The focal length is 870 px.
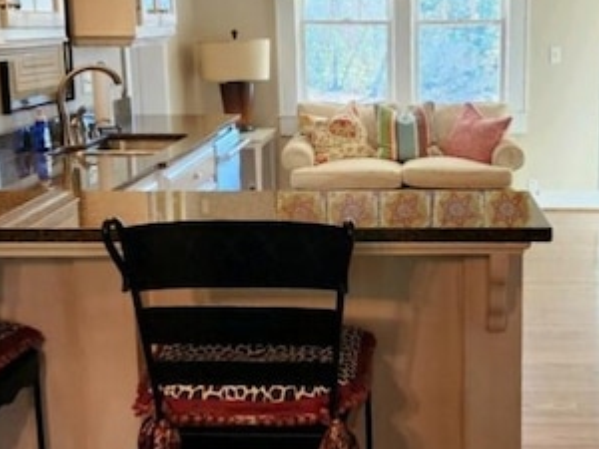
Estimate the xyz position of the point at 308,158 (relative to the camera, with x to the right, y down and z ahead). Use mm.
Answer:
(63, -427, 5641)

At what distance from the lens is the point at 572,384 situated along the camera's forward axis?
3.25 metres

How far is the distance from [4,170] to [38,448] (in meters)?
1.42

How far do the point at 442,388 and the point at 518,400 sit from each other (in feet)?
0.58

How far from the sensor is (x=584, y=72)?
6.07 metres

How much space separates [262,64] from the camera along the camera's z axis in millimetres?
5880

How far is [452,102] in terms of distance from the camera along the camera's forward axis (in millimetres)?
6066

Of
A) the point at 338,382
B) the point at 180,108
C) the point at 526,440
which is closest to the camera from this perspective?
the point at 338,382

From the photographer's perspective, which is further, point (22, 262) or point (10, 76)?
point (10, 76)

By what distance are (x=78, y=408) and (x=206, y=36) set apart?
4664mm

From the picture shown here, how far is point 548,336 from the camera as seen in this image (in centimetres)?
376

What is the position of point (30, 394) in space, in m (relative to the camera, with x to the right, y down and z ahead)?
(-0.57, 0.36, 1.97)

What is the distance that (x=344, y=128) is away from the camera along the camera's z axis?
5722 mm

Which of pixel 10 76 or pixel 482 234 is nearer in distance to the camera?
pixel 482 234

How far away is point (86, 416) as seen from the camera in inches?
74.5

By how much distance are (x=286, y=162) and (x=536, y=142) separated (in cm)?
190

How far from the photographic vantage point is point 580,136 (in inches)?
243

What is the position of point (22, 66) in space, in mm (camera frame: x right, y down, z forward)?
(-1096, -634, 3596)

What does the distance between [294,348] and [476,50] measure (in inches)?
194

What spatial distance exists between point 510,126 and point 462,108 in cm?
36

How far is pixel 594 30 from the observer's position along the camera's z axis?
19.7 ft

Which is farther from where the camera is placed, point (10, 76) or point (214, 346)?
point (10, 76)

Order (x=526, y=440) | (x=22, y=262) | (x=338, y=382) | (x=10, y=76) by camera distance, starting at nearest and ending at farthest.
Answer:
(x=338, y=382) → (x=22, y=262) → (x=526, y=440) → (x=10, y=76)
